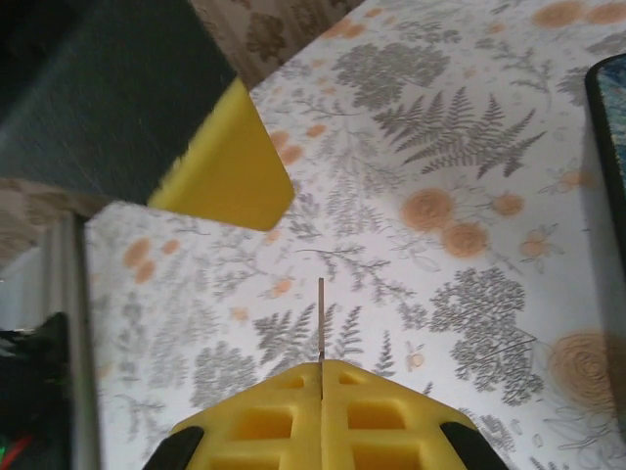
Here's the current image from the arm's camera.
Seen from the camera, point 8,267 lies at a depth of 22.4 inches.
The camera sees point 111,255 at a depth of 18.3 inches.
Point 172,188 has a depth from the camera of 3.2 inches.
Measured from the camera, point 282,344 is 11.3 inches away.
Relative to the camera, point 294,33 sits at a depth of 23.8 inches.
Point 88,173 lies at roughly 3.1 inches from the camera.
